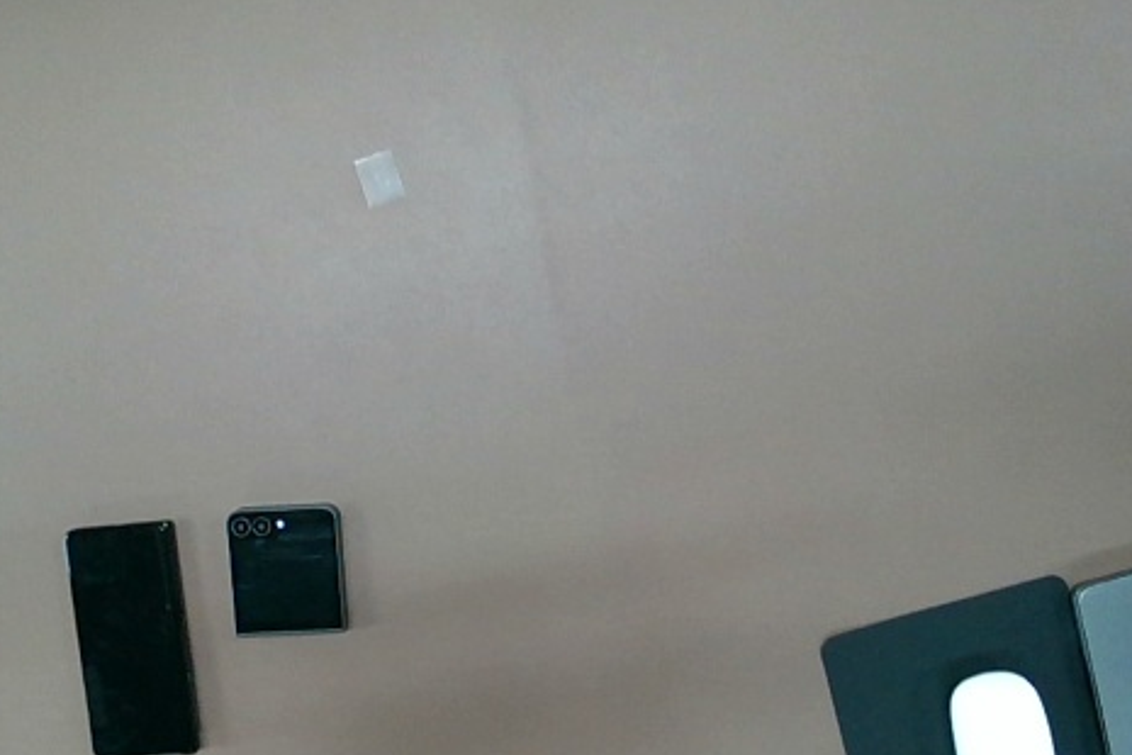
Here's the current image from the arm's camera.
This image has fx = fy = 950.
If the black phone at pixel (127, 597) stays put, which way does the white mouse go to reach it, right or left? Left
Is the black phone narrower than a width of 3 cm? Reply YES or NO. NO
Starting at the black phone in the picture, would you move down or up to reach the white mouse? Down
